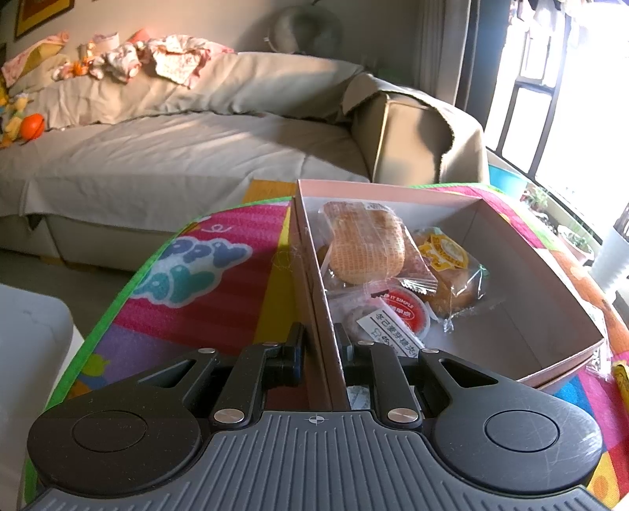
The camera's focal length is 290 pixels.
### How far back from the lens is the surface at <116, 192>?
64.7 cm.

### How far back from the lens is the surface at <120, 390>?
6.1 cm.

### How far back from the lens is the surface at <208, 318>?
19.5 cm.

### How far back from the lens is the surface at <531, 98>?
205.5 cm.

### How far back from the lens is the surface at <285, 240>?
27.9 cm.

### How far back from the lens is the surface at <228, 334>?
18.8 cm.

